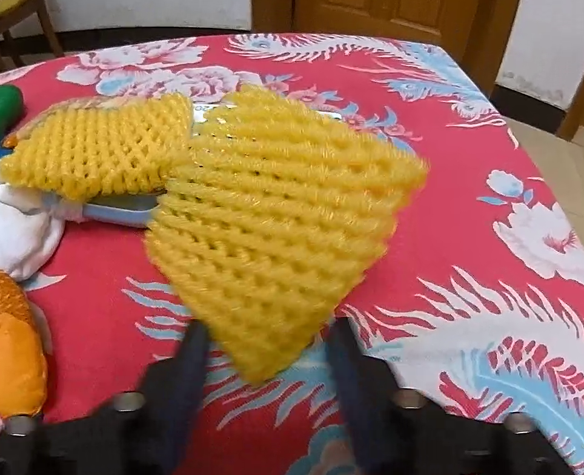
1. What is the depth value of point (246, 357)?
about 116 millimetres
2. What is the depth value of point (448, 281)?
about 147 millimetres
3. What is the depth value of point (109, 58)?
about 277 millimetres
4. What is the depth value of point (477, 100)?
about 248 millimetres
